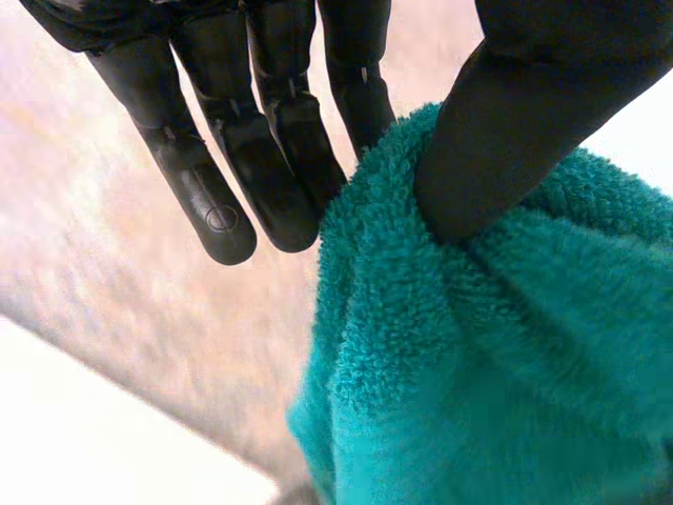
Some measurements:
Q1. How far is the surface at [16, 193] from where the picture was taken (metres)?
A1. It's roughly 0.509 m from the lens.

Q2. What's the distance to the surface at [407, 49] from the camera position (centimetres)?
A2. Around 53.6 cm.

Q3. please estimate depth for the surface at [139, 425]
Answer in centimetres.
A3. I'd estimate 48.2 cm.

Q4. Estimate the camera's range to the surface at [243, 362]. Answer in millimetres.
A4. Looks like 537 mm.

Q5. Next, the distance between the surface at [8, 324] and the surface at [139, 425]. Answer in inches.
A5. My estimate is 8.3 in.

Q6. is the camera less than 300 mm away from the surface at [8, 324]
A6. No.

